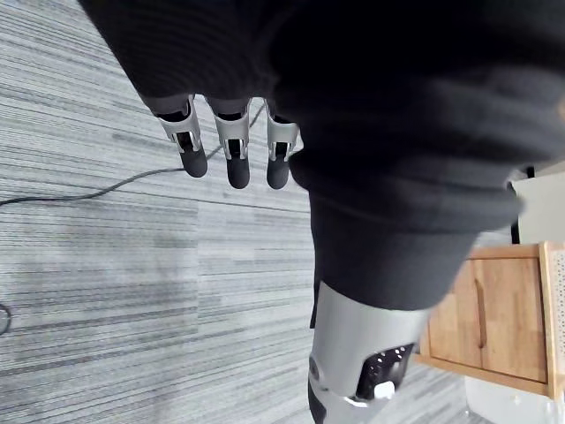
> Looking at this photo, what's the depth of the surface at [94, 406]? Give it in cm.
The z-distance from the camera to the surface at [94, 406] is 45.3 centimetres.
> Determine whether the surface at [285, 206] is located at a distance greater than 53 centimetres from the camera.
Yes.
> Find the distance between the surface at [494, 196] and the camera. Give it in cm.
Measured from the camera, the surface at [494, 196] is 6.0 centimetres away.
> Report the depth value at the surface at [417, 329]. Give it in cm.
The surface at [417, 329] sits 8.3 centimetres from the camera.
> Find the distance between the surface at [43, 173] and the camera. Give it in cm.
The z-distance from the camera to the surface at [43, 173] is 44.1 centimetres.
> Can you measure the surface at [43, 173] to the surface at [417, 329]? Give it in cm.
The distance separating the surface at [43, 173] and the surface at [417, 329] is roughly 58.2 centimetres.
